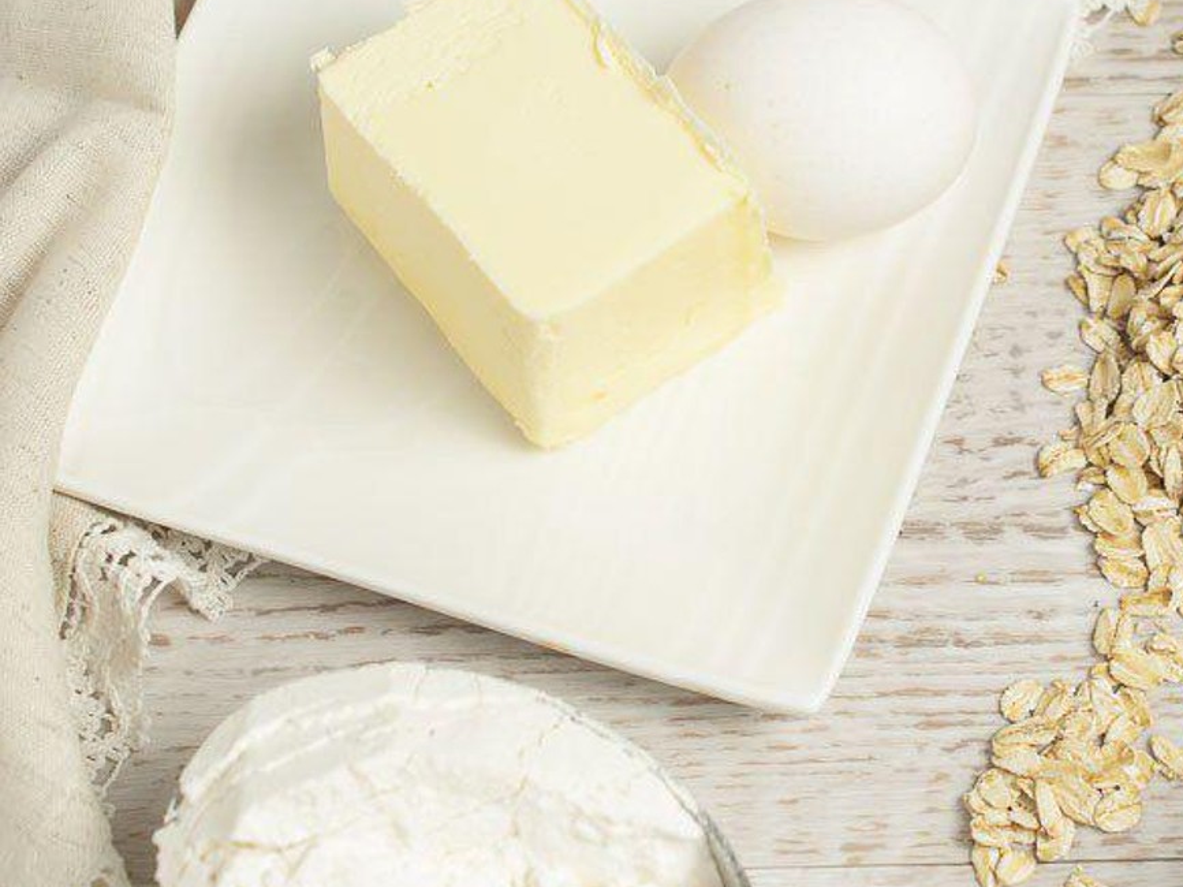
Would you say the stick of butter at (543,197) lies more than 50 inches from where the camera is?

nope

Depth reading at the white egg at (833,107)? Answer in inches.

23.8 inches

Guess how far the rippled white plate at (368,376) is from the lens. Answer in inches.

24.7 inches

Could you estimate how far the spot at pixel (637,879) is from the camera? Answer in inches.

22.8 inches

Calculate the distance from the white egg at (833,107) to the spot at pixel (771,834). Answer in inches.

5.6 inches

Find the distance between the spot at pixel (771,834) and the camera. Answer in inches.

24.5 inches

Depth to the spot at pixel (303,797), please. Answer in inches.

22.2 inches

